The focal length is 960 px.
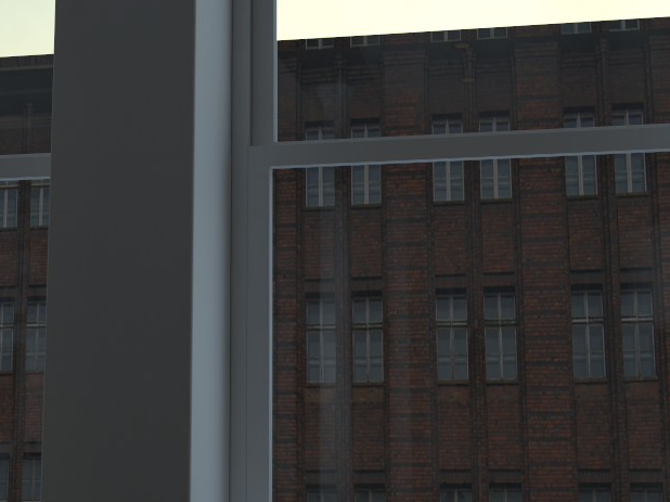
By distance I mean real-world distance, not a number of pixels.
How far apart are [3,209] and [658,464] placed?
207 centimetres

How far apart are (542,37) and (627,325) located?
881 mm

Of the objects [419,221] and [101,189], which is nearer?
[101,189]

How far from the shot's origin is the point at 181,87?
8.52 feet

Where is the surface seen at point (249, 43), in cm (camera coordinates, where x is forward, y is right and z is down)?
(295, -26, -63)

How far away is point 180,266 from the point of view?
2.53m

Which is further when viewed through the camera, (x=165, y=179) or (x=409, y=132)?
(x=409, y=132)

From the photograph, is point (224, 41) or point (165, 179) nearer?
point (165, 179)

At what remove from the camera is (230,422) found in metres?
2.78

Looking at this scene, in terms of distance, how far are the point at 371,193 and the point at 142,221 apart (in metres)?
0.66

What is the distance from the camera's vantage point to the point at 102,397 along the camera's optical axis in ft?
8.26

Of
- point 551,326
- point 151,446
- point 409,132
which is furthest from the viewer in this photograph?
point 409,132

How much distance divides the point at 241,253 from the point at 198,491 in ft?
2.32

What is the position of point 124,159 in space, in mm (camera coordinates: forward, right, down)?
(2598, -556, -241)

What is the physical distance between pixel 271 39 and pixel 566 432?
1.45m

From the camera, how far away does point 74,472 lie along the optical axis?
98.6 inches

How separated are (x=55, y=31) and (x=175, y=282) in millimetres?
777

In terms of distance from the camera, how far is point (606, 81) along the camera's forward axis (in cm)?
275

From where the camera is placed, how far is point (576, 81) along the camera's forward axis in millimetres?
2770

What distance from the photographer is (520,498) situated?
2.60 meters

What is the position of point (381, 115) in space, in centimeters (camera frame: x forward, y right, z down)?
(287, 14, -40)

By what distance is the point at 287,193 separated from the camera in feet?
9.35

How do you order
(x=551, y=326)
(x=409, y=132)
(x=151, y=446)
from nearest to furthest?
(x=151, y=446)
(x=551, y=326)
(x=409, y=132)
